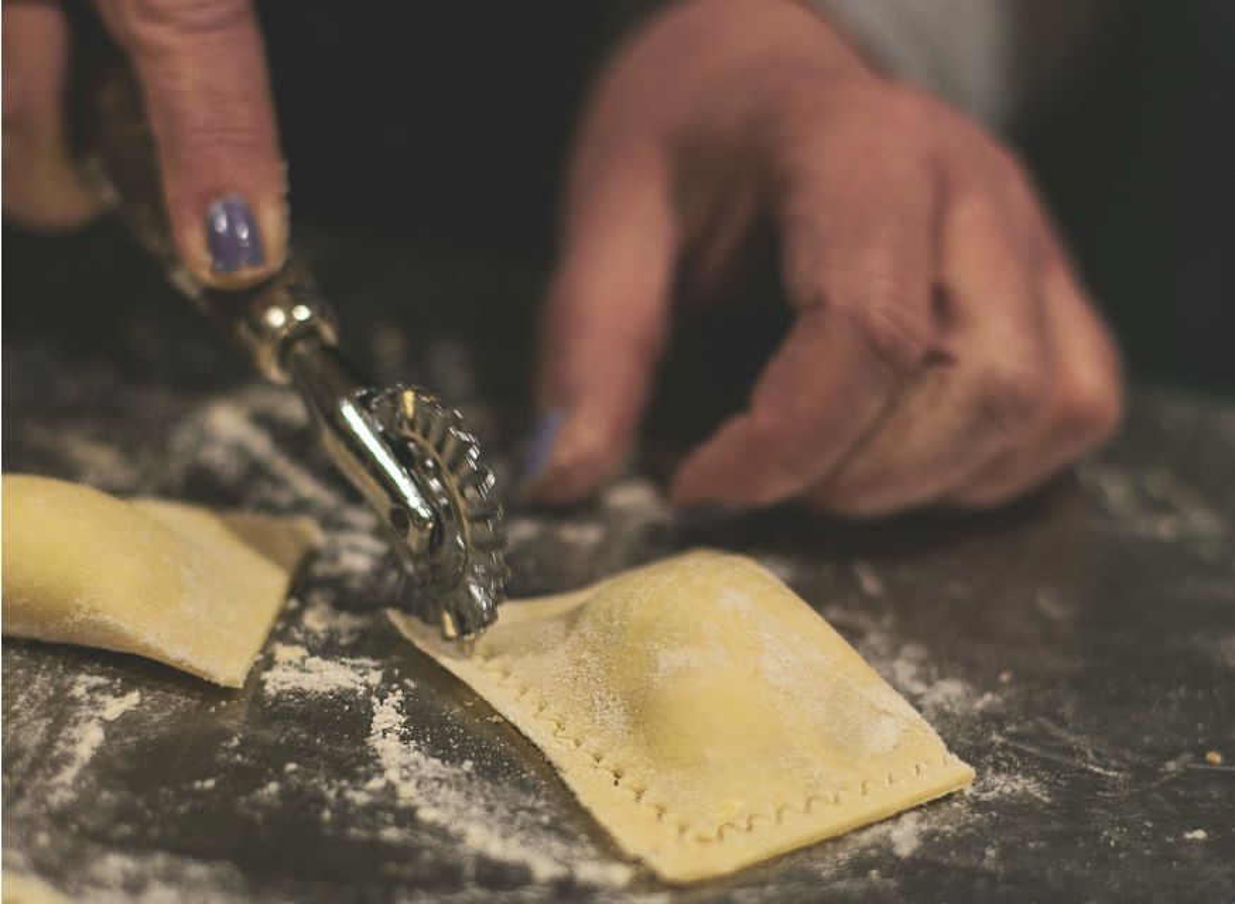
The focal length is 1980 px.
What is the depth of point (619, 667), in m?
0.271
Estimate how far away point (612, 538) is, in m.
0.329
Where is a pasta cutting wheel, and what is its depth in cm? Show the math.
Pixel: (332, 389)
Endpoints: (91, 84), (502, 596)
Size in pixels = √((502 − 91)² + (596 − 84)²) = 657 px
True size ≈ 9.5 cm
Depth = focal length × true size / size in pixels = 1980 × 9.5 / 657 = 28.6 cm
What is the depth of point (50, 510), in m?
0.280
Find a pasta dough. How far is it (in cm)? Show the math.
Pixel: (701, 712)
Endpoints: (392, 615), (964, 784)
Size in pixels = √((964 − 392)² + (784 − 615)²) = 596 px
True size ≈ 8.0 cm
Depth = focal length × true size / size in pixels = 1980 × 8.0 / 596 = 26.6 cm
